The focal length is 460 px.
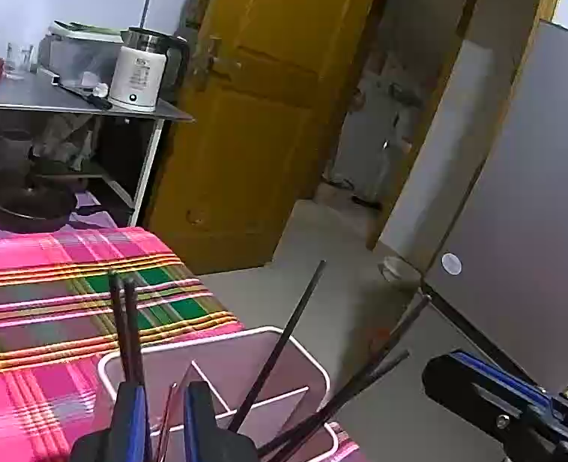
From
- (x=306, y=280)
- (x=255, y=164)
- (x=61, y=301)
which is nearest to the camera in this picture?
(x=61, y=301)

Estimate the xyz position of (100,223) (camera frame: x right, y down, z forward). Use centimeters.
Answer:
(-59.5, -3.1, 141.7)

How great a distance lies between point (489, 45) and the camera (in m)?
2.532

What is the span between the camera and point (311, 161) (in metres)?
2.160

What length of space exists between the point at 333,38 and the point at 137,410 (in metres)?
1.952

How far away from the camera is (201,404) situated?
10.2 cm

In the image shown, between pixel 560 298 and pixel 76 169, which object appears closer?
pixel 560 298

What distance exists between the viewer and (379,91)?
12.358 ft

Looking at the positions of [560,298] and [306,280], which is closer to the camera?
[560,298]

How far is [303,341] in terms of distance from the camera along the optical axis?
74.50 inches

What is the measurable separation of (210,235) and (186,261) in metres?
0.147

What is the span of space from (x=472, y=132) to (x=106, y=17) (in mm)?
2208

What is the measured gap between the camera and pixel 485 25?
2520 millimetres

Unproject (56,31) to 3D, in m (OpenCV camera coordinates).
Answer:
(-0.659, -0.642, 1.204)

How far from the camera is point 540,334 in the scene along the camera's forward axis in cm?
96.7

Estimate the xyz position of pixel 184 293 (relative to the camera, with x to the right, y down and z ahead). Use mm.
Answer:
(-126, 80, 575)

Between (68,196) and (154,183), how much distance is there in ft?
1.182

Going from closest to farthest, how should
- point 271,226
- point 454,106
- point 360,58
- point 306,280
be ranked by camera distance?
point 271,226, point 306,280, point 454,106, point 360,58

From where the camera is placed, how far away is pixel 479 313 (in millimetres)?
1082

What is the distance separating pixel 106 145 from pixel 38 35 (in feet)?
1.663

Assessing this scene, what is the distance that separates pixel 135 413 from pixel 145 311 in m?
0.432

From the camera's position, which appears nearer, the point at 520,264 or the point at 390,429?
the point at 520,264

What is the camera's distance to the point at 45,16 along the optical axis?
1293 millimetres
